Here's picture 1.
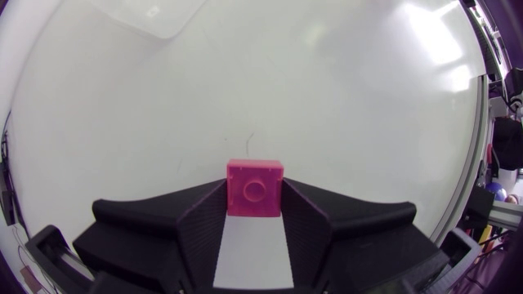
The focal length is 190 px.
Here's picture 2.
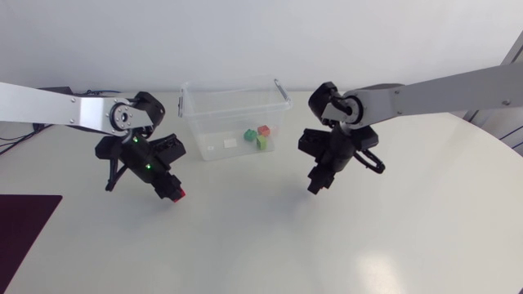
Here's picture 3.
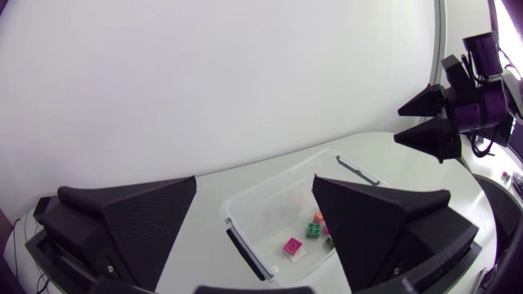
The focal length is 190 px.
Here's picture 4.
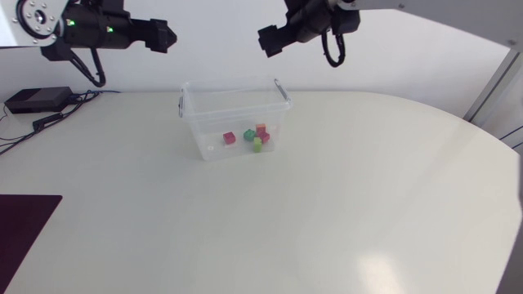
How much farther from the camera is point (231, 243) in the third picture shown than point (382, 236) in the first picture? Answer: 34.9 cm
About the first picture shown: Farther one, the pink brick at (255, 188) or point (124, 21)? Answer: point (124, 21)
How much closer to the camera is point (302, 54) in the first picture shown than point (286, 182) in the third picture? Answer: 19.7 cm
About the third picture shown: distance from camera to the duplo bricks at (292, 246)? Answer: around 35.7 cm
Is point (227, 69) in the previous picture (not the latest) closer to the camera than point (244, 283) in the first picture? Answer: nope
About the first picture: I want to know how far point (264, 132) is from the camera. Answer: around 15.4 cm
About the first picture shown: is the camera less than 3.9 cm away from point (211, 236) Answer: nope
